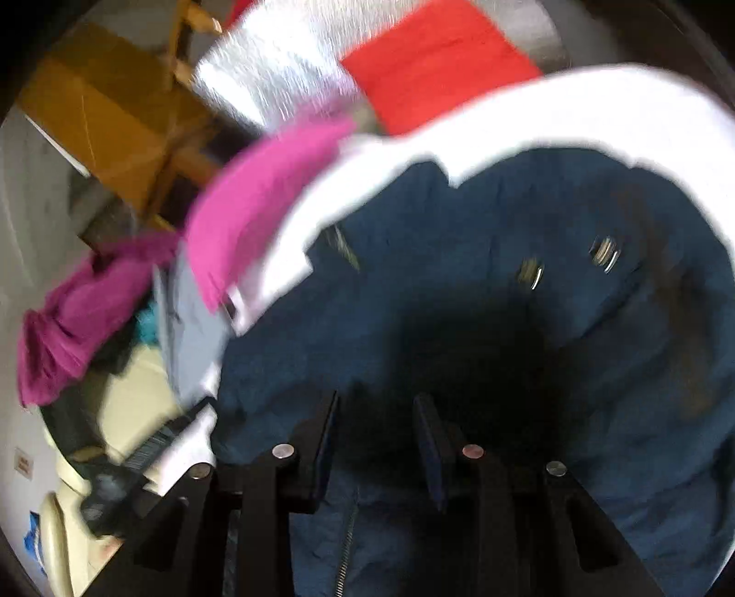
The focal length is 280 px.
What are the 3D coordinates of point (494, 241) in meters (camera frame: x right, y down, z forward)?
(0.078, -0.051, 0.163)

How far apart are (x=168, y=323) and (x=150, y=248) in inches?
11.67

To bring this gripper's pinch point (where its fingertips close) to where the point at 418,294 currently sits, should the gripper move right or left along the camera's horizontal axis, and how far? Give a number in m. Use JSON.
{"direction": "right", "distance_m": 0.030}

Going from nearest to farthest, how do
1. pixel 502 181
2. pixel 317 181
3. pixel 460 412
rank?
1. pixel 460 412
2. pixel 502 181
3. pixel 317 181

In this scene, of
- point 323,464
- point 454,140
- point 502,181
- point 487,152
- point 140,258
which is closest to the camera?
point 323,464

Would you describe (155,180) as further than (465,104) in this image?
Yes

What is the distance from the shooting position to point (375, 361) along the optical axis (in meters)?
0.189

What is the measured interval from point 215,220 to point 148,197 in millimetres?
642

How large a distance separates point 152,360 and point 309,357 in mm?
597

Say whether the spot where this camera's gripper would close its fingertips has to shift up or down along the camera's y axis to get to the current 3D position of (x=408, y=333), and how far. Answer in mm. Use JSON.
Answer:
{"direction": "up", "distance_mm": 28}

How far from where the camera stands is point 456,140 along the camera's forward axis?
314 mm

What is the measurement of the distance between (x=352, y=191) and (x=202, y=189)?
60.9cm

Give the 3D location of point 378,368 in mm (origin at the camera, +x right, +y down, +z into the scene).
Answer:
(4, 32, 185)

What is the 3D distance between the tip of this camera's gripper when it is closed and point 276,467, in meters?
0.067

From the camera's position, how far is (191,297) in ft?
1.788

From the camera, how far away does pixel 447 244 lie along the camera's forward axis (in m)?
0.186

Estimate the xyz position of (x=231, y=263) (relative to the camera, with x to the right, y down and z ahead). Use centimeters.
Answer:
(-21.9, -8.9, 39.3)

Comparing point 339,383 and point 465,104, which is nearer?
point 339,383

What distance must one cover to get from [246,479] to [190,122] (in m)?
1.004

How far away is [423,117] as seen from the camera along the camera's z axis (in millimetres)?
435

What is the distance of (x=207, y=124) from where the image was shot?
62.0 centimetres

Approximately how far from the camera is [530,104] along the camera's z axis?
10.06 inches

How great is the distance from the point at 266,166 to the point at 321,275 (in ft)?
0.767

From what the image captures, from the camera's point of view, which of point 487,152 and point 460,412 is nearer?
point 460,412

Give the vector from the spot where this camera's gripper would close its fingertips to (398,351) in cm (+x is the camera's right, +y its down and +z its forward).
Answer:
(1.6, -1.7, 5.4)

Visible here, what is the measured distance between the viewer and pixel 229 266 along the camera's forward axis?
0.394 metres

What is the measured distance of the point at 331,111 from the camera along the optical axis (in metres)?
0.655
